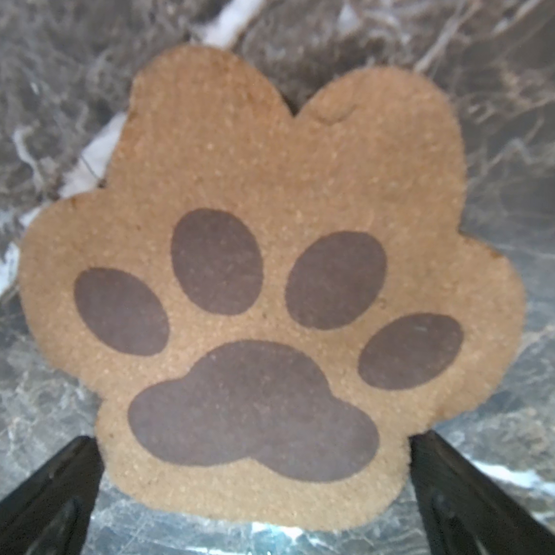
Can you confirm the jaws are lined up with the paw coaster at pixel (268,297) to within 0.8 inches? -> no
